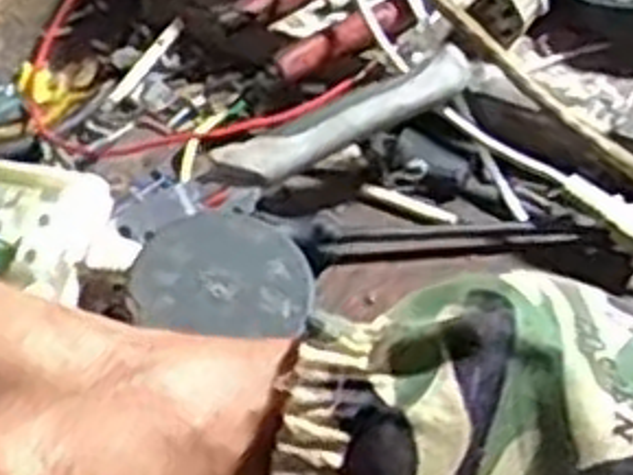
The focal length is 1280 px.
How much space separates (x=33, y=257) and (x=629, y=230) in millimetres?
206

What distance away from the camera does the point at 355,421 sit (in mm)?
297

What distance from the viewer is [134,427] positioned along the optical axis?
0.287m

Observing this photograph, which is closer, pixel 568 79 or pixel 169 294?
pixel 169 294

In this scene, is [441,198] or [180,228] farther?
[441,198]

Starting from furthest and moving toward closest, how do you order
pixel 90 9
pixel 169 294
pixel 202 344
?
pixel 90 9 → pixel 169 294 → pixel 202 344

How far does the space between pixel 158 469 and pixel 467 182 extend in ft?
0.768

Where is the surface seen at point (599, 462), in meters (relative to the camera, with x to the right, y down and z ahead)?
(0.067, 0.053, 0.302)

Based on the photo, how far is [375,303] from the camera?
0.457 metres

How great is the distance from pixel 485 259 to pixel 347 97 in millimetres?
79

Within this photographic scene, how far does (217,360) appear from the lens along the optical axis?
1.002ft

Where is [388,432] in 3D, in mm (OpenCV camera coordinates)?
(16, 44, 290)

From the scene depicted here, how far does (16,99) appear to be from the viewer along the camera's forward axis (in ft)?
1.689

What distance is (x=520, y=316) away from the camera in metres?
0.309

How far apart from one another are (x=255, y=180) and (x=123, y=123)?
90mm

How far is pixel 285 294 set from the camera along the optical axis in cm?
40.8

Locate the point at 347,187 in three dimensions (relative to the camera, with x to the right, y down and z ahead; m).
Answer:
(0.012, -0.020, 0.495)

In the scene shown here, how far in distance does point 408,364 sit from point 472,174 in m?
0.201

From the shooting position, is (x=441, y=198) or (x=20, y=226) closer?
(x=20, y=226)

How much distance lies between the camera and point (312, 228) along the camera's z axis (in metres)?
0.454

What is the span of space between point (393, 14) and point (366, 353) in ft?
0.737

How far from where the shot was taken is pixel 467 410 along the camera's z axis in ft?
0.961

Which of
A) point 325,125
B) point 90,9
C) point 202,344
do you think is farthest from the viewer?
point 90,9
